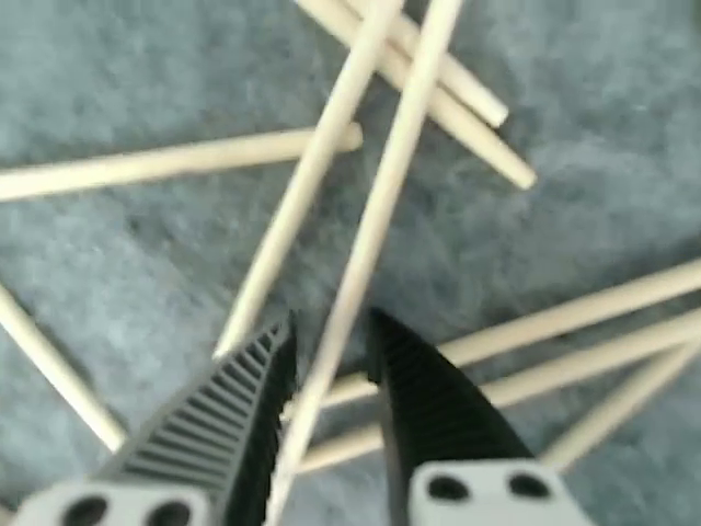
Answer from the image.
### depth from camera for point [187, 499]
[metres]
0.074 m.

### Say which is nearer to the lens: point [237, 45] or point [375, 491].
Point [237, 45].

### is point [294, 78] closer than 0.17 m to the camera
Yep.

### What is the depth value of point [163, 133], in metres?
0.121 m.

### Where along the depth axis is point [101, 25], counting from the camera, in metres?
0.116 m.

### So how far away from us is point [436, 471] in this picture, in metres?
0.073 m.

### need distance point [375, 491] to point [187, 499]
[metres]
0.081 m.

